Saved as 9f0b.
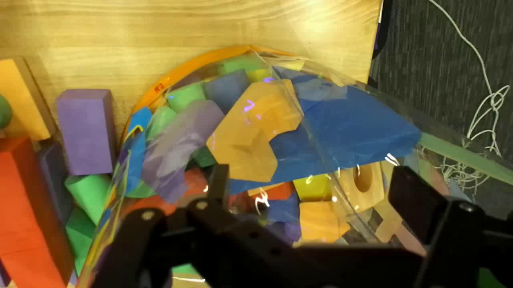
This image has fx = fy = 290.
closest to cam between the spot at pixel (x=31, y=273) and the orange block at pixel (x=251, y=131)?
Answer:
orange block at pixel (x=251, y=131)
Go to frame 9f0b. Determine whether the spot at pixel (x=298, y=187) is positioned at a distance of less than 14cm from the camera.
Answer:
no
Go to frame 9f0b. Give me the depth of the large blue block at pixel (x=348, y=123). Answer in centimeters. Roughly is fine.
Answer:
23
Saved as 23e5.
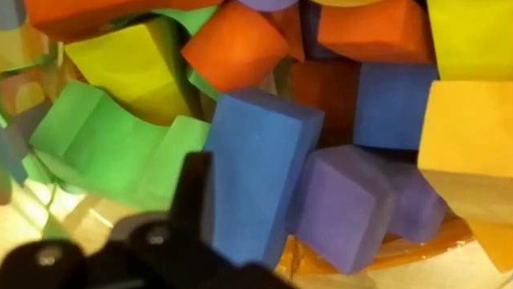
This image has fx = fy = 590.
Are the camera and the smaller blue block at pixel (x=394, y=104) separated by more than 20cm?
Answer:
yes
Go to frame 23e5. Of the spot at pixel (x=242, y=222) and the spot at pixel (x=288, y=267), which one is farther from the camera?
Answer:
spot at pixel (x=288, y=267)
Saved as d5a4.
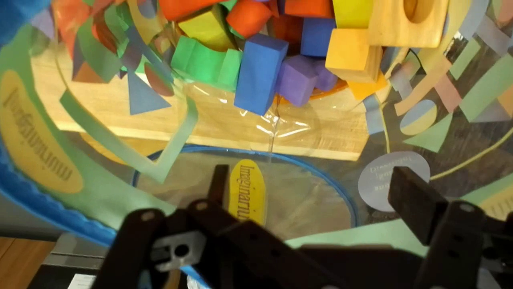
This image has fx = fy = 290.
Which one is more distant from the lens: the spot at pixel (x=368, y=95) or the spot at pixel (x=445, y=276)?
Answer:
spot at pixel (x=368, y=95)
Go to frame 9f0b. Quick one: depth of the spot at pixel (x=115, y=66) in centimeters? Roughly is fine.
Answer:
28
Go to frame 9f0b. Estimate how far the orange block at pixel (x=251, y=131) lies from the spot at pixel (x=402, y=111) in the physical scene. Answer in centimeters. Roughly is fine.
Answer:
13
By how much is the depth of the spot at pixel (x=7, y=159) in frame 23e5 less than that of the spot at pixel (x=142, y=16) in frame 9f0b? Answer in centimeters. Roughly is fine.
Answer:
4
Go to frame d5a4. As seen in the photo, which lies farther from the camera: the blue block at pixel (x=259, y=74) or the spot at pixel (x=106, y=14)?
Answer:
blue block at pixel (x=259, y=74)
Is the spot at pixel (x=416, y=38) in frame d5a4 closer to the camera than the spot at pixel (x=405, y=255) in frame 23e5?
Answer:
yes
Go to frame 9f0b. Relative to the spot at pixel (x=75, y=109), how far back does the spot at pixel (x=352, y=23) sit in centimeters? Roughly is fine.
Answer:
6
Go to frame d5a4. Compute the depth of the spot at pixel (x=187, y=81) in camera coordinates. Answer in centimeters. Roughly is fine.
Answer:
36
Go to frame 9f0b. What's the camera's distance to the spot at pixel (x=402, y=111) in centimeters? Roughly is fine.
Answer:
25
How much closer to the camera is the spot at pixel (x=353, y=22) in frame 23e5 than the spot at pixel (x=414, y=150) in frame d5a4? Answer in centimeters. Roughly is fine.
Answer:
5
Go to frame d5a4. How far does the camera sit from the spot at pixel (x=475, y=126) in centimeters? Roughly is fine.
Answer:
23
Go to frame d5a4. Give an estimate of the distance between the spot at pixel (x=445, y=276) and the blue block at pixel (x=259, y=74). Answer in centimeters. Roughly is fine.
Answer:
26
